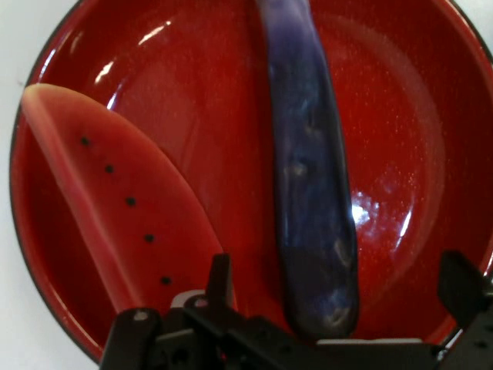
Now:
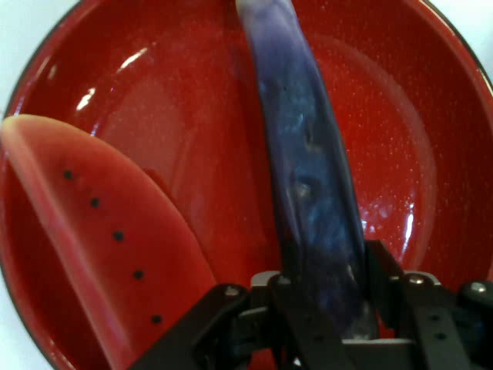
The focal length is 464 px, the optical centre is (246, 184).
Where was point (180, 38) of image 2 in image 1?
[193, 18]
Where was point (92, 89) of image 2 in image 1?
[109, 65]
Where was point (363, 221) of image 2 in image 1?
[368, 197]
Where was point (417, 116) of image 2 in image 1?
[423, 94]
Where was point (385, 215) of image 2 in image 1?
[389, 190]
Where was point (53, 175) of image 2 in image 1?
[70, 141]
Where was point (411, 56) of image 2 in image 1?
[417, 35]
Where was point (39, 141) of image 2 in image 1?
[58, 109]
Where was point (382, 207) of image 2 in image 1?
[386, 183]
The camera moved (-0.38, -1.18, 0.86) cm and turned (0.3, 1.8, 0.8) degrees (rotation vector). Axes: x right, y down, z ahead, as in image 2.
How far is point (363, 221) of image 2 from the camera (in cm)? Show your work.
Match in image 1: (368, 197)
Lens distortion: small
Corrected for the turn = (368, 197) rotated by (-0.3, -1.8, -0.8) degrees = (353, 198)
Parallax in y = 198 - 221 = -23 px
Pixels from centre = 198 - 184 = 14 px
Depth = (focal length * move down - pixels from centre * move ahead) / parallax = (464 * (-1.18) - 14 * 0.86) / (-23) = (-547.52 - 12.04) / (-23) = -559.56 / (-23) = 24.3 cm
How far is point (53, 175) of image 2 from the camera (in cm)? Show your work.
Match in image 1: (70, 141)
Lens distortion: small
Corrected for the turn = (70, 141) rotated by (-0.3, -1.8, -0.8) degrees = (53, 146)
Parallax in y = 146 - 175 = -29 px
Pixels from centre = 146 - 184 = -38 px
Depth = (focal length * move down - pixels from centre * move ahead) / parallax = (464 * (-1.18) - (-38) * 0.86) / (-29) = (-547.52 - (-32.68)) / (-29) = -514.84 / (-29) = 17.8 cm
